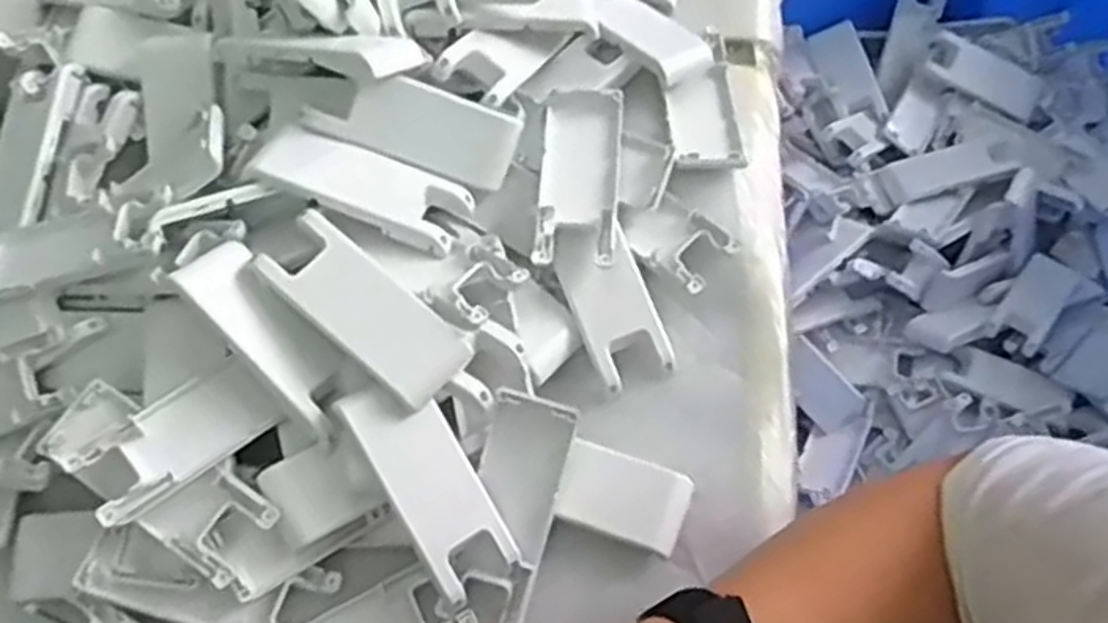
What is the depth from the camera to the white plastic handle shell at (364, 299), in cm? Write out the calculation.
Opposite edges: (300, 219), (466, 367)
Physical span across the line of sight: about 9.9 cm
Apparent span = sqrt((466 - 300)^2 + (367 - 219)^2) = 222 px
Focal length: about 960 px
Distance from the camera = focal length * physical span / apparent span = 960 * 9.9 / 222 = 42.8 cm
